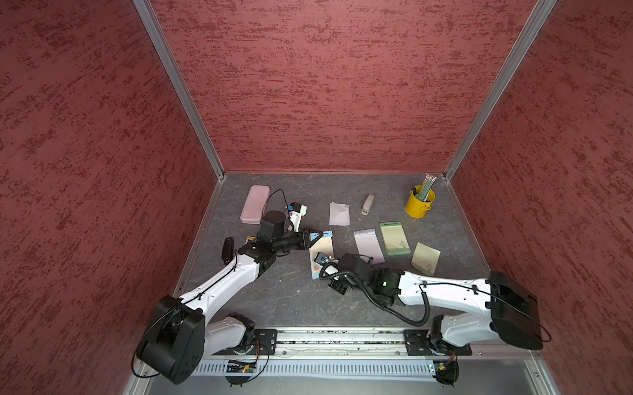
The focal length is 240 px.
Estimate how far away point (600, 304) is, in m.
0.581
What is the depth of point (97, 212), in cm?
59.1
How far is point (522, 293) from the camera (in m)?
0.456
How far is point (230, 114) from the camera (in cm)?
100.8
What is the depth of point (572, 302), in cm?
64.7
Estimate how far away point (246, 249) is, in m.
0.616
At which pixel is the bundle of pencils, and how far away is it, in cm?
(428, 180), 97.9 cm
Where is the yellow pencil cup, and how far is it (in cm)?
(415, 208), 101.8 cm
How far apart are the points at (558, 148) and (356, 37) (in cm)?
69.0
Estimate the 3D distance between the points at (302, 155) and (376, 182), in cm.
39.5
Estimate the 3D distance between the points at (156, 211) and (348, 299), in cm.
72.3
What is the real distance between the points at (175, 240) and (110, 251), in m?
0.282
